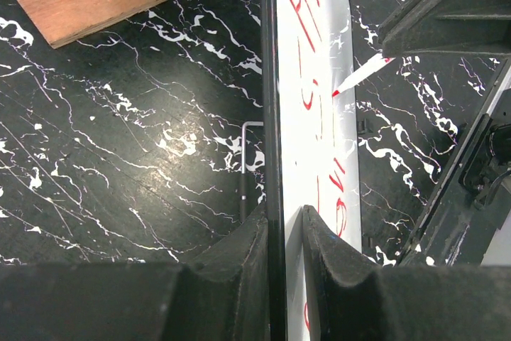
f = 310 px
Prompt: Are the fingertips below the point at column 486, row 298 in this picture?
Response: No.

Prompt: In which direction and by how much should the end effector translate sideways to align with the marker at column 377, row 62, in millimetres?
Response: Probably 62 millimetres right.

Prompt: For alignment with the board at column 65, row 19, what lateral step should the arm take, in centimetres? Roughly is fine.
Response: Approximately 22 centimetres left.

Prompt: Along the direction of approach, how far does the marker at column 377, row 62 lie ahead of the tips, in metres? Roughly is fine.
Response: 0.11 metres along the approach axis.

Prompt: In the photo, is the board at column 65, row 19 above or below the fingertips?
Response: In the photo, the board at column 65, row 19 is above the fingertips.

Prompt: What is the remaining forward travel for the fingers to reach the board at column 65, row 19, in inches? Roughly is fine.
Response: 9 inches in the pointing direction.

